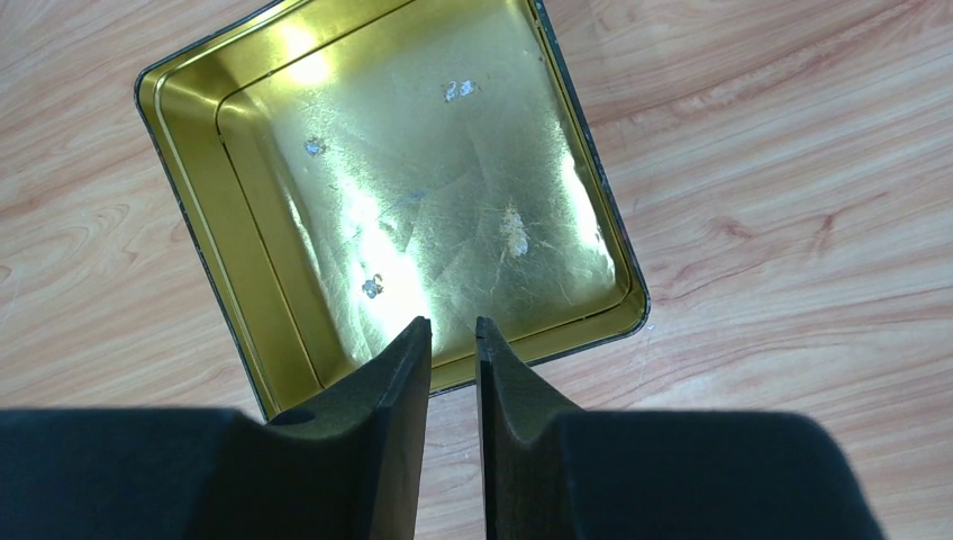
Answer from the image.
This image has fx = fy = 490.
Where is the gold tin at (369, 129) left-right relative to the gripper fingers, and how far?
1) 1.8 in to the right
2) 1.8 in to the left
Answer: 2
After a 3 in push forward along its pointing axis, is the end effector still shy of the gold tin at (369, 129)?
1) Yes
2) No
Answer: 1
